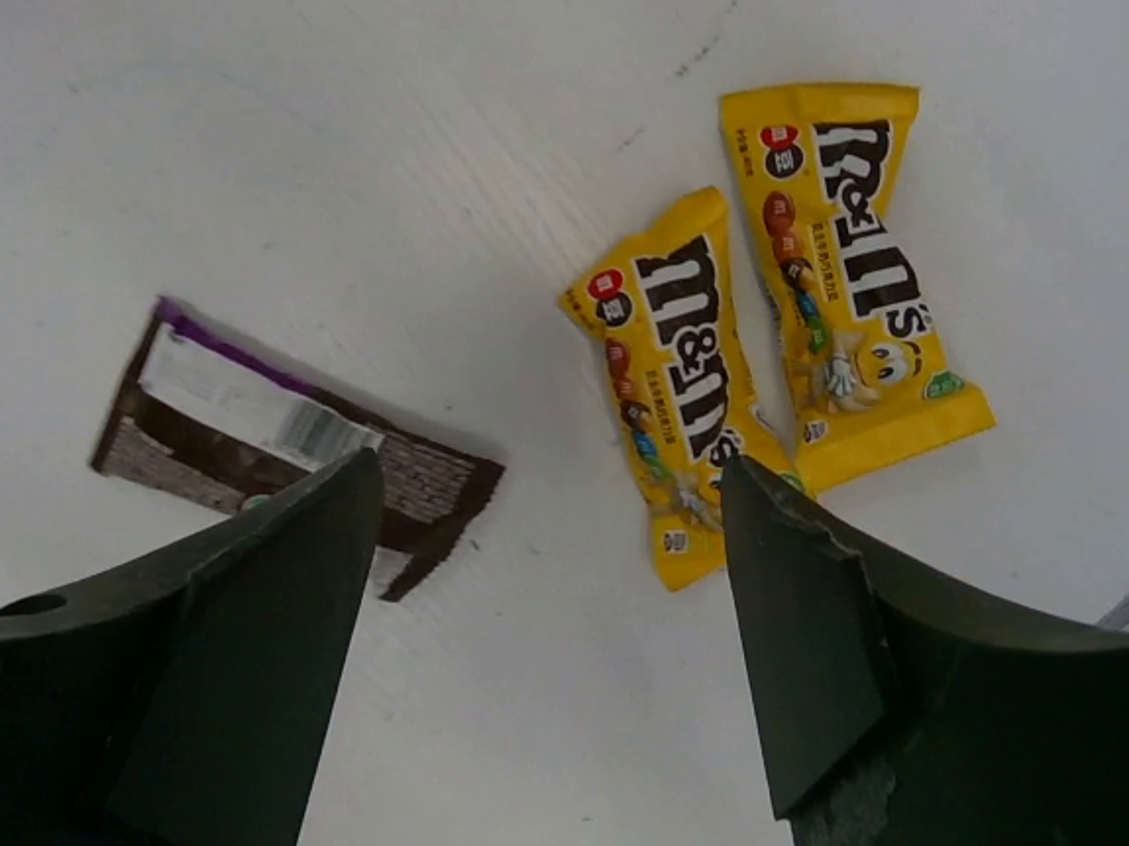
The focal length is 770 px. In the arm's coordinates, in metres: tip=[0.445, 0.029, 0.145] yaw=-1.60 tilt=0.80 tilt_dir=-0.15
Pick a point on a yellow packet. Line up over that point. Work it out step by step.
Yellow packet: pixel (813, 148)
Going straight down, the gripper lands at: (518, 398)
Offset right in the image: about 0.096 m
Offset up in the image: about 0.086 m
Image right, in the arm's axes = (cos(yaw), sin(yaw)) = (cos(-1.60), sin(-1.60)) = (-0.029, -1.000)
Image up, in the arm's axes = (-sin(yaw), cos(yaw)) = (1.000, -0.029)
Move = offset right * image right + offset up * image up = 0.096 * (-0.029, -1.000) + 0.086 * (1.000, -0.029) = (0.083, -0.098) m
Target = tip + move = (0.445, 0.029) + (0.083, -0.098) = (0.528, -0.069) m
Length of the move = sqrt(0.083^2 + (-0.098)^2) = 0.128 m
Lined up already (within 0.02 m)? 0.128 >= 0.02, so no
